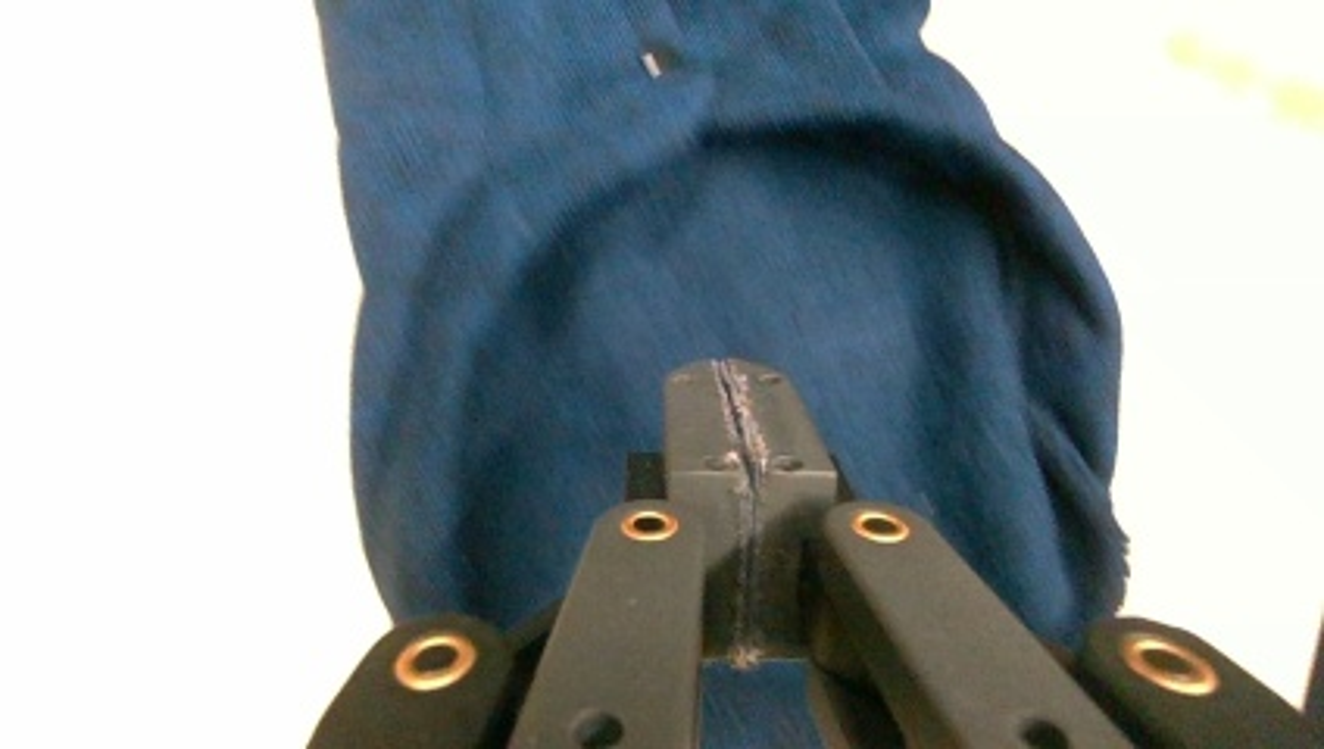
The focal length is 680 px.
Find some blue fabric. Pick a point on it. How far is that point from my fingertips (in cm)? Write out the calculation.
Where the fingertips would meet: at (719, 419), depth ≈ 11.4 cm
Blue fabric: at (769, 207), depth ≈ 19.4 cm
Ahead = object depth − fingertip depth = 19.4 − 11.4 = 8.0 cm
Right of the fingertips ≈ 2.1 cm
Down from the fingertips ≈ -5.5 cm
Distance = √(ahead² + right² + down²) = √(8.0² + 2.1² + (-5.5)²) = 9.9 cm
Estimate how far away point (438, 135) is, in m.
0.184
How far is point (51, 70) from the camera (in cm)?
18.0
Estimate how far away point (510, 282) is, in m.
0.173
